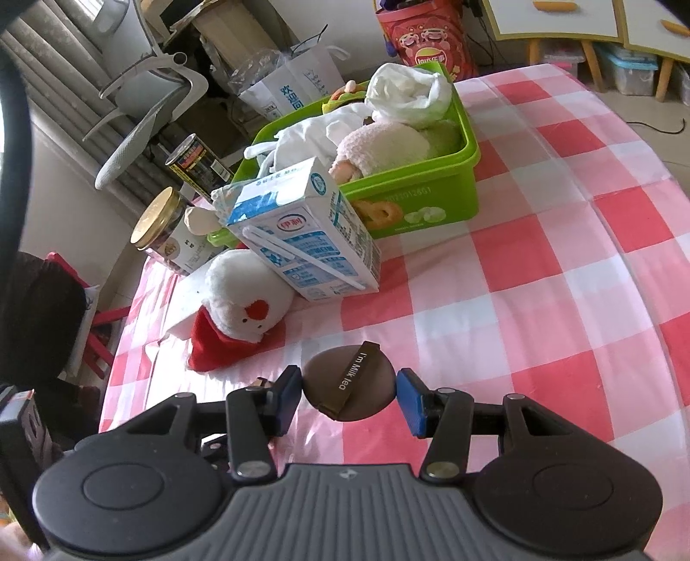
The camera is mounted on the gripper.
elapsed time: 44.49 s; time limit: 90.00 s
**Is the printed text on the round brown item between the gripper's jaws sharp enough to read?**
Yes, the text is clear enough to read as "I'm MilkTea".

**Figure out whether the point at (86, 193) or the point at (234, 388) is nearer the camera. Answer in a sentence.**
The point at (234, 388) is closer to the camera.

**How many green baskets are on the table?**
There is one green basket on the table.

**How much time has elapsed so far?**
So far, 44.49 s have elapsed.

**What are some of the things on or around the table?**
A green basket, a blue and white carton, soft toys, a jar, a checked tablecloth and a grey chair.

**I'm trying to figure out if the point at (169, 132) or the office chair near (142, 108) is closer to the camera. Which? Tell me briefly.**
The office chair near (142, 108), it seems.

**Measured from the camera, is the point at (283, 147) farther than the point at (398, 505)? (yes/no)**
Yes

